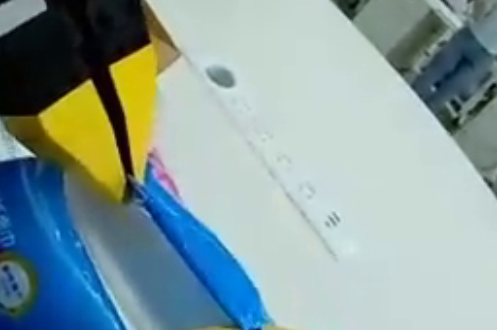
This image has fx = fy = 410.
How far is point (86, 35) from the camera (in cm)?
10.5
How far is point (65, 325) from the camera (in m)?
0.097
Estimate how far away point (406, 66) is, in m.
3.284
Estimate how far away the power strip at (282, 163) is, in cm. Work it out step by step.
True size ≈ 27.7 cm
Edge pixels: (206, 65), (355, 256)
Apparent size = √((355 - 206)² + (256 - 65)²) = 242 px
Depth = focal length × true size / apparent size = 410 × 27.7 / 242 = 46.9 cm
